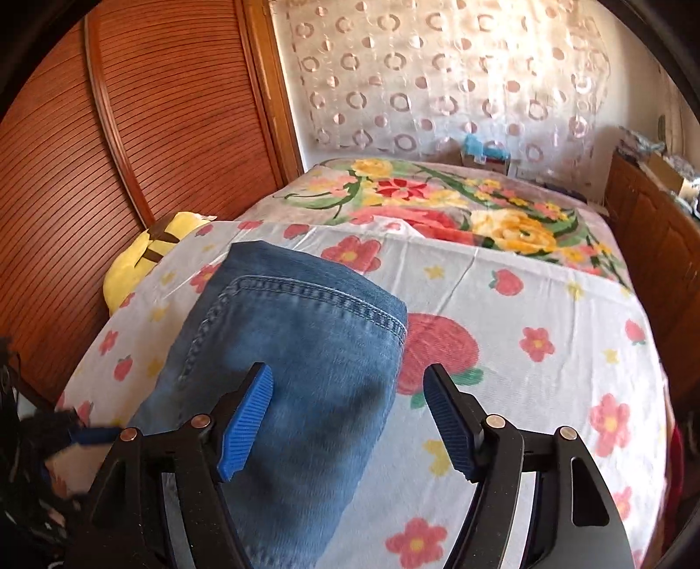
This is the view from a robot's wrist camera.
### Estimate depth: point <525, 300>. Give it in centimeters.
26.6 cm

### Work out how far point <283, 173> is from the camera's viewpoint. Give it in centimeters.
117.2 cm

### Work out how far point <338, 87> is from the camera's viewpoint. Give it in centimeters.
148.1 cm

